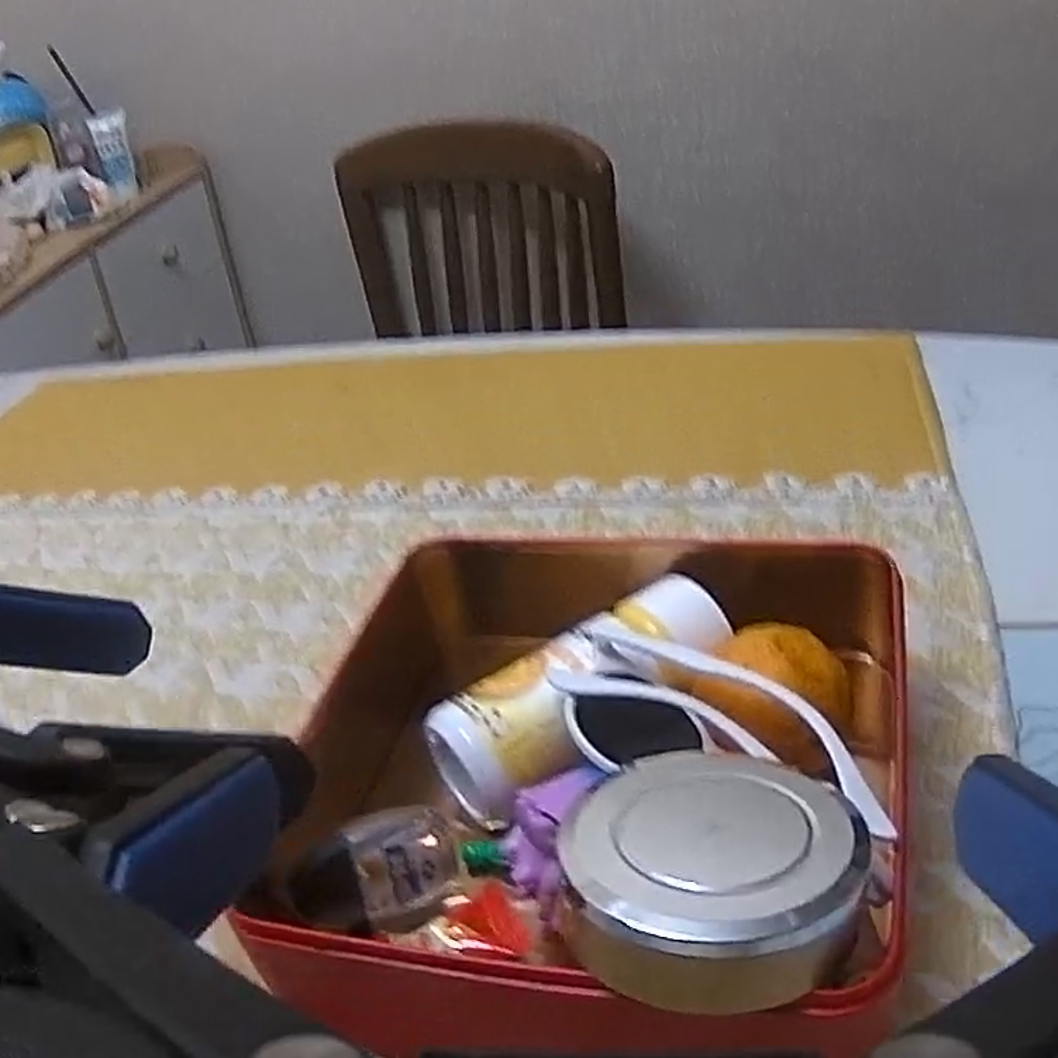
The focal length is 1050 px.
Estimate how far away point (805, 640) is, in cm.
33.3
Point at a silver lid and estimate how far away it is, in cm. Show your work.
Location: (700, 850)
Edge pixels: (562, 828), (865, 883)
Size in pixels = sqrt((865 - 562)^2 + (883 - 828)^2) = 308 px
Physical size: about 7.2 cm
Distance = focal length * physical size / size in pixels = 1050 * 7.2 / 308 = 24.5 cm
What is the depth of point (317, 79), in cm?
125.8
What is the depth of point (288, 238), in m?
1.392
